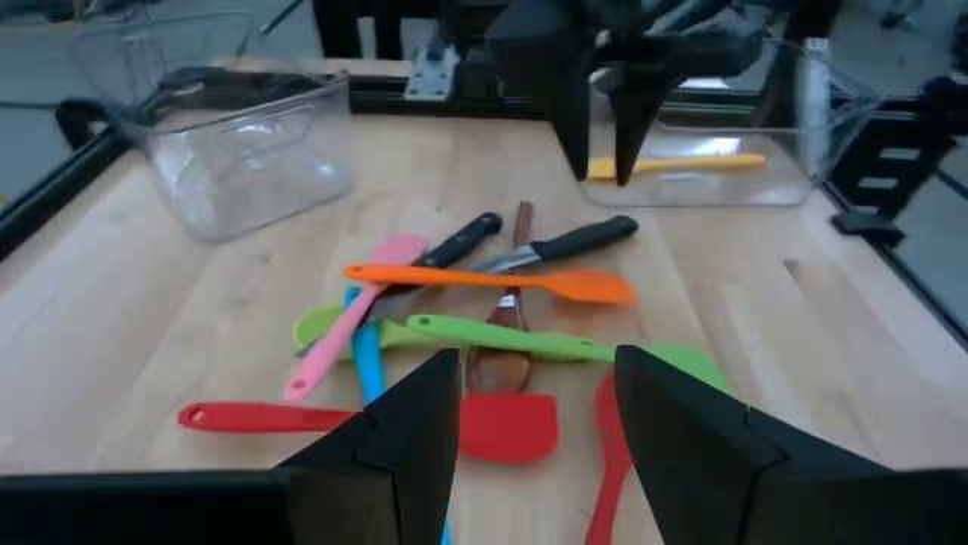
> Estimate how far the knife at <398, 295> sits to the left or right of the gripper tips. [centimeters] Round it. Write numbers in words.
Seven centimetres left.
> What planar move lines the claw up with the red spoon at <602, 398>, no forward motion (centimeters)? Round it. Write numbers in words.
Six centimetres right, eleven centimetres down.
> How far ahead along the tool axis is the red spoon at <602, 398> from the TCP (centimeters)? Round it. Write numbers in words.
Fifteen centimetres.
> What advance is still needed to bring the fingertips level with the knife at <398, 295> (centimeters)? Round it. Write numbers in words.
Twenty-two centimetres.
